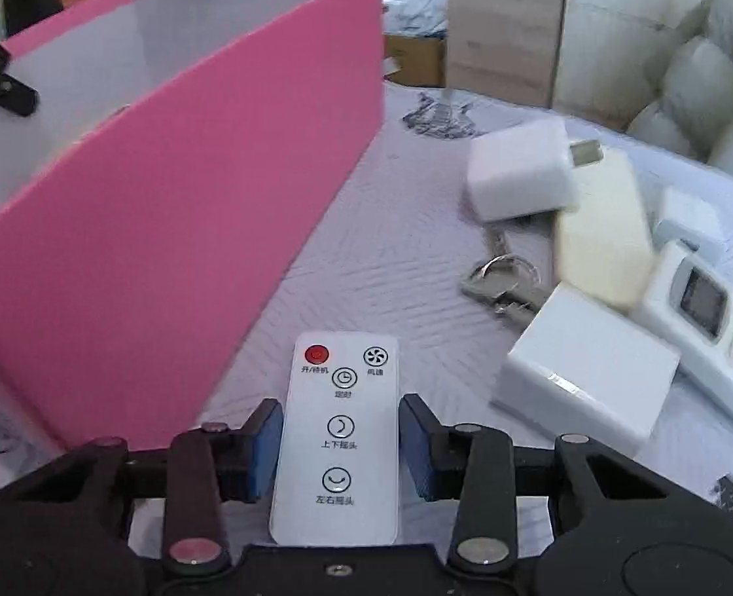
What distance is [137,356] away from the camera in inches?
5.20

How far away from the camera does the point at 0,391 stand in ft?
0.310

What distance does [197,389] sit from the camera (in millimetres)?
169

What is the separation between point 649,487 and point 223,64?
0.157m

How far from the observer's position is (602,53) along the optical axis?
62.18 inches

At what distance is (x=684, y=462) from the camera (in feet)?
0.502

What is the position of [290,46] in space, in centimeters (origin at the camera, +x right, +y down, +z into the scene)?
(-2.9, -9.9, 17.3)

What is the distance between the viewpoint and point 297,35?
0.176 meters

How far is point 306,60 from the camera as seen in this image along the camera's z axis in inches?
7.47

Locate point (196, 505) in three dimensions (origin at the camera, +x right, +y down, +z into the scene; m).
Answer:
(-0.026, 0.032, 0.067)

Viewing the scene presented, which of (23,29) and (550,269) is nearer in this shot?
(550,269)

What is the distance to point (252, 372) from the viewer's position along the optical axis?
18.5cm

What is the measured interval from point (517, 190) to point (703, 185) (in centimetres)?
19.0

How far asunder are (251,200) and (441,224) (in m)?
0.106

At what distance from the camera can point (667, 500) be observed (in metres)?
0.063

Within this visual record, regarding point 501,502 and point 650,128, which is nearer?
point 501,502

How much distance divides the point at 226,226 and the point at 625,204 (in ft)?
0.674

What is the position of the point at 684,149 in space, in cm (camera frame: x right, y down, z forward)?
(59.7, -27.4, 73.7)

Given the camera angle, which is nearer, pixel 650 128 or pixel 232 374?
pixel 232 374

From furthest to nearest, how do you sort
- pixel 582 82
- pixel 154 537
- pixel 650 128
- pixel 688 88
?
pixel 582 82 > pixel 650 128 > pixel 688 88 > pixel 154 537

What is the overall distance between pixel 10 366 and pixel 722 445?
9.57 inches

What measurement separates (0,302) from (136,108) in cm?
5.9

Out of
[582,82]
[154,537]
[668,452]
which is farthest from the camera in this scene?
[582,82]
